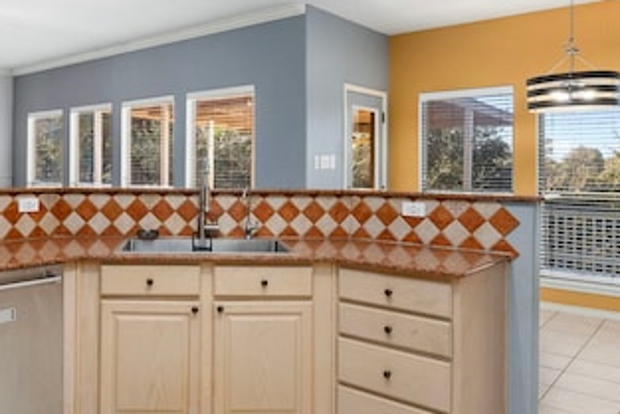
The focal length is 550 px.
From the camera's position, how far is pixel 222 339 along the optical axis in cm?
258

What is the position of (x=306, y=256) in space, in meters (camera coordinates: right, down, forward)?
(-0.04, 0.22, 2.63)

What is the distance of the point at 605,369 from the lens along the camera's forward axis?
433 cm

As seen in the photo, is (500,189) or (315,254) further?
(500,189)

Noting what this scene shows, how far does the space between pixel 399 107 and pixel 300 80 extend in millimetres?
1753

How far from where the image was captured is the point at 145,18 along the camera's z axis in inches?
208

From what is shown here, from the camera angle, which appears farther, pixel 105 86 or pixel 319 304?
pixel 105 86

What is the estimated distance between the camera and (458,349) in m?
2.44

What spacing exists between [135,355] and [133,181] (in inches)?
178

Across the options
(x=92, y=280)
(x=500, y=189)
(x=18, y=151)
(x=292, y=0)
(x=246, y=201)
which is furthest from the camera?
(x=18, y=151)

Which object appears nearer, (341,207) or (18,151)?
(341,207)

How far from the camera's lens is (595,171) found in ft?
18.8

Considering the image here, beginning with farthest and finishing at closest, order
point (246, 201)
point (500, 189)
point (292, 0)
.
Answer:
1. point (500, 189)
2. point (292, 0)
3. point (246, 201)

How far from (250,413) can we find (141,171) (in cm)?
454

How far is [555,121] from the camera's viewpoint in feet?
19.3

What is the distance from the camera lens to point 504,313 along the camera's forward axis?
292 centimetres

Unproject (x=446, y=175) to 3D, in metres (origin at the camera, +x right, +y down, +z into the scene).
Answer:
(1.39, -0.37, 6.38)

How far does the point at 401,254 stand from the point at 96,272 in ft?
4.68

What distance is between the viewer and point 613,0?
547 centimetres

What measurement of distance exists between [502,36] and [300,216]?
3.79 m

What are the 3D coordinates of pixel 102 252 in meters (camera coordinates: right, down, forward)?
(-0.96, 0.21, 2.43)

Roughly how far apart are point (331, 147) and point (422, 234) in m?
2.57

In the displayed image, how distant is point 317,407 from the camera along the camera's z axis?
8.95ft
